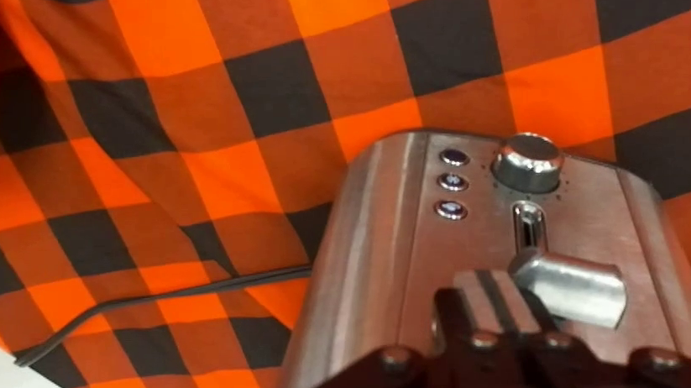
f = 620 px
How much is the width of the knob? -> My estimate is 1.0 inches.
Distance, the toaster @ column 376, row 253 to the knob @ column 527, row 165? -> My estimate is 2.9 inches.
